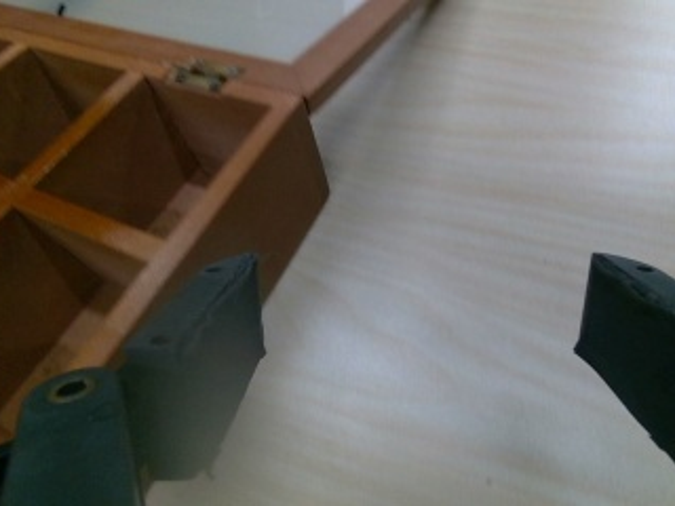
the depth at the hinge? Write "unknown" for anything that's not in the picture.
Answer:
172 millimetres
Point <161, 87>: less than 70 millimetres from camera? Answer yes or no.
Answer:
No
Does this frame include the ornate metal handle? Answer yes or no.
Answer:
No
Less than 400 millimetres between the lens and point <376, 197>? Answer yes or no.
Answer:
Yes
